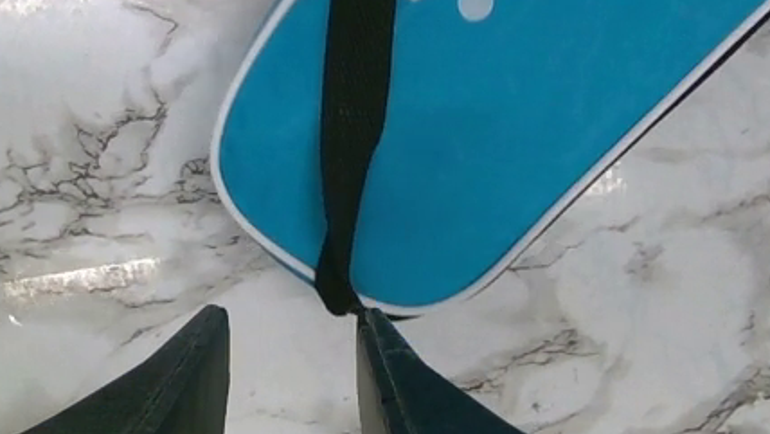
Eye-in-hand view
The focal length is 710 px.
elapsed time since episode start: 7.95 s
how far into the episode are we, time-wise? We're 7.95 s into the episode.
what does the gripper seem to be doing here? grasping or pulling a black strap
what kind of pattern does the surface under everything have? It has a marble pattern, white with grey-brown veins.
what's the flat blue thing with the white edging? It looks like a blue case or bag with rounded corners, though only part of it is in view.
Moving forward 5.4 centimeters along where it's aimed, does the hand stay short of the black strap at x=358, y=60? Yes.
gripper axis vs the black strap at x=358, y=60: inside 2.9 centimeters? Yes.
